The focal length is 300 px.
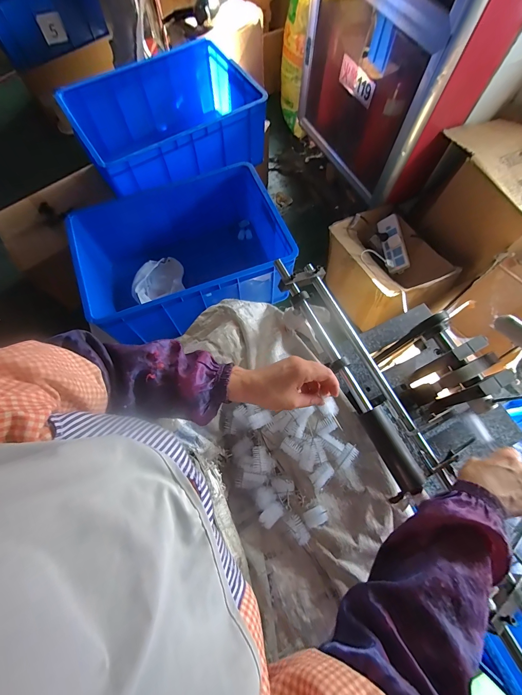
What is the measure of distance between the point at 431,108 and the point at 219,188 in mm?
704

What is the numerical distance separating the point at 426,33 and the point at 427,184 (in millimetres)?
549

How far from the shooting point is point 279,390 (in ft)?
1.242

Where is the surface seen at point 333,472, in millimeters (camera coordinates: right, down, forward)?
(124, 214, 517)

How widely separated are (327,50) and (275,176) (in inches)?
21.97

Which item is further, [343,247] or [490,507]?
[343,247]

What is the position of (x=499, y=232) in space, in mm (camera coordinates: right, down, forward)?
(765, -368, 966)

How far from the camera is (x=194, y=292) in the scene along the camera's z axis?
33.47 inches

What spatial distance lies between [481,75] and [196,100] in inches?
42.07

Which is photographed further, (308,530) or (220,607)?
(308,530)

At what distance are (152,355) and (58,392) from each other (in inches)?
4.44

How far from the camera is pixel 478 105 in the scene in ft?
3.373

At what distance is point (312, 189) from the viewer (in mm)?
1616

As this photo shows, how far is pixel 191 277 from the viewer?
1195 millimetres

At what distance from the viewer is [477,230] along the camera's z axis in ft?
3.351

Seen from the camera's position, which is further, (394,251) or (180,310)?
(394,251)

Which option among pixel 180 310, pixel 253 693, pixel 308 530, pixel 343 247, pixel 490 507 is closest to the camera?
pixel 253 693

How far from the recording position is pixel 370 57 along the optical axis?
1507mm

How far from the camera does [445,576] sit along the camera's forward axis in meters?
0.297

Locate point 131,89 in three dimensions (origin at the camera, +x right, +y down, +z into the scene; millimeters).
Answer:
(-495, -990, 1154)

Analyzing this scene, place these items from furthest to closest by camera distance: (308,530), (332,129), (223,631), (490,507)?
(332,129)
(308,530)
(490,507)
(223,631)

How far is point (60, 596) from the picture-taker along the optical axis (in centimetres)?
15.5

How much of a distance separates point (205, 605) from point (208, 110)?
1749 millimetres
